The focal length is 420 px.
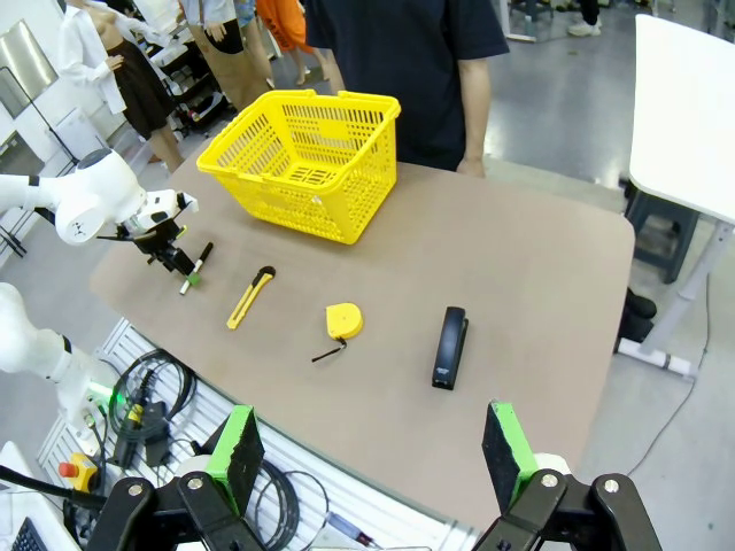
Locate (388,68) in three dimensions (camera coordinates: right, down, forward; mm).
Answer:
(46, -486, 837)

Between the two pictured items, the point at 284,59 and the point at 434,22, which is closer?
the point at 434,22

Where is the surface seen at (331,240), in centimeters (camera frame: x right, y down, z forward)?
(-7.2, -9.2, 80.9)

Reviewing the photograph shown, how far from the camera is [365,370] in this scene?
645 millimetres

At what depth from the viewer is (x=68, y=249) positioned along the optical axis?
2710mm

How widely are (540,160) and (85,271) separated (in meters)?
3.01

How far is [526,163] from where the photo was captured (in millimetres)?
2074

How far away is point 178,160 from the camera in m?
2.51

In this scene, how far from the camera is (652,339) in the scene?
1238 millimetres

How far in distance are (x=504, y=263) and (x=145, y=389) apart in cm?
84.7

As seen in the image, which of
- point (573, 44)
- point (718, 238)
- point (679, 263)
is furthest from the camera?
point (573, 44)

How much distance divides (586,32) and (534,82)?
1.06 meters

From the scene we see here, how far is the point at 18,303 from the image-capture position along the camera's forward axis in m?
0.64

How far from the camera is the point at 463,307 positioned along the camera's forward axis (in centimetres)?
66.2

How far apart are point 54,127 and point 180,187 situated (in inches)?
129.08

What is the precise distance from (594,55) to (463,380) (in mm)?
3205

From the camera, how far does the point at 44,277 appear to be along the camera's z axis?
8.588 feet

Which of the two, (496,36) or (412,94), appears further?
(412,94)

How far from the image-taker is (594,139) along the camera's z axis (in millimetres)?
2077

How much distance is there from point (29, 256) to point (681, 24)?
6.88m

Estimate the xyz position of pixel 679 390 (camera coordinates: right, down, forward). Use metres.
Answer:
(1.192, 0.395, 1.251)

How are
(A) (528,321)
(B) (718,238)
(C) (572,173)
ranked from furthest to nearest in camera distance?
(C) (572,173) → (B) (718,238) → (A) (528,321)
